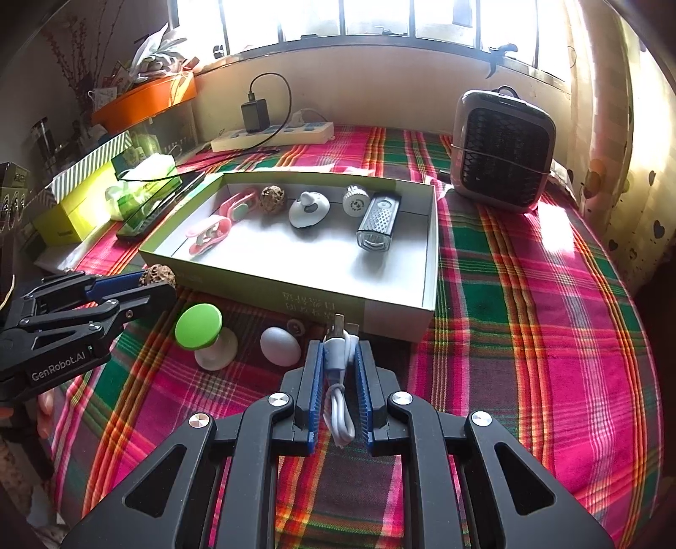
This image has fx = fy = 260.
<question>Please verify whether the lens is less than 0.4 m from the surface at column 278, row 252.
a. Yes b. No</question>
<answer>a</answer>
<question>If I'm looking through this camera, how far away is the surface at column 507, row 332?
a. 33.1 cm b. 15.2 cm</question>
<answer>b</answer>
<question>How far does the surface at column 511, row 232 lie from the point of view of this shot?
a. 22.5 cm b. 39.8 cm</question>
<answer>a</answer>
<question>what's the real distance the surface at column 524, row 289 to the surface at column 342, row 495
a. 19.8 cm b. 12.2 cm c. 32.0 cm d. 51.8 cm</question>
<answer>a</answer>
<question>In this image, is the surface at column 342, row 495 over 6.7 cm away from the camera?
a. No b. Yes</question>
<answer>b</answer>
